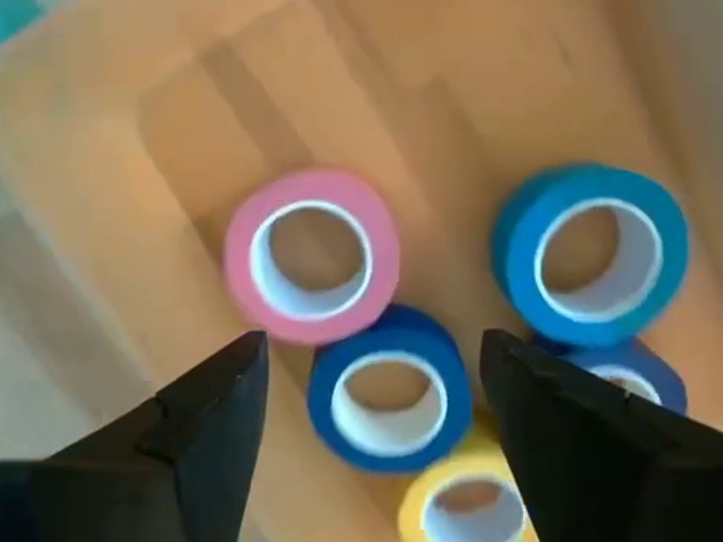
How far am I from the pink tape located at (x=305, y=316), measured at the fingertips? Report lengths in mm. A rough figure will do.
71
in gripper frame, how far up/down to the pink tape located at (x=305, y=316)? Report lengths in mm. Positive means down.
24
